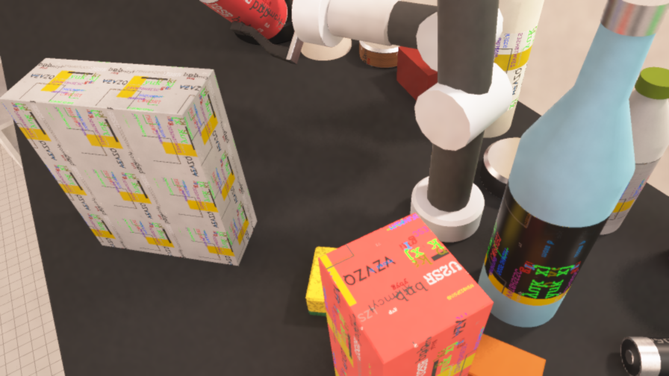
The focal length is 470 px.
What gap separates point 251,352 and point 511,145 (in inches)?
14.72

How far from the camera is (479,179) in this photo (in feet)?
1.887

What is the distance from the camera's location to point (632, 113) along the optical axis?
1.363 ft

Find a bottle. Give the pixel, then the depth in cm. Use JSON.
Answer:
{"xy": [570, 172], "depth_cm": 30.5}

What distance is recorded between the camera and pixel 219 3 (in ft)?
1.781

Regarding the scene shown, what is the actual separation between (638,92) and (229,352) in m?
0.435

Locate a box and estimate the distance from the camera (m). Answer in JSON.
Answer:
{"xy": [140, 154], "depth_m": 0.406}

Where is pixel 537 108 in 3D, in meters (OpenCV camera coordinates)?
(0.464, -0.182, 1.077)

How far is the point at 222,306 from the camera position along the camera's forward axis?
47.6cm

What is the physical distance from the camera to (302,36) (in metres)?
0.543

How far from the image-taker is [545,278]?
0.381 meters

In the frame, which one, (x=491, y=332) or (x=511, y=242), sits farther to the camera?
(x=491, y=332)

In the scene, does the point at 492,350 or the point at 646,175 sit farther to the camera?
the point at 646,175

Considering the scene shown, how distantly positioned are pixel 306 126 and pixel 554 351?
1.357 feet

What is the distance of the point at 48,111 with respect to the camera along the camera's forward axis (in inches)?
15.37

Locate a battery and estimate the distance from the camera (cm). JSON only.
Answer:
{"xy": [646, 356], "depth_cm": 38.4}

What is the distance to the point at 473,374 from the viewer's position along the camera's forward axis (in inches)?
14.70

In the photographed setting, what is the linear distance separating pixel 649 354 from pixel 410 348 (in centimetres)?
27.6

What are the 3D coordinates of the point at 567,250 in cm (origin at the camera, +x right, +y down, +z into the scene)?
(17.5, 4.7, 35.2)

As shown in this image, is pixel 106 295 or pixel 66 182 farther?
pixel 106 295
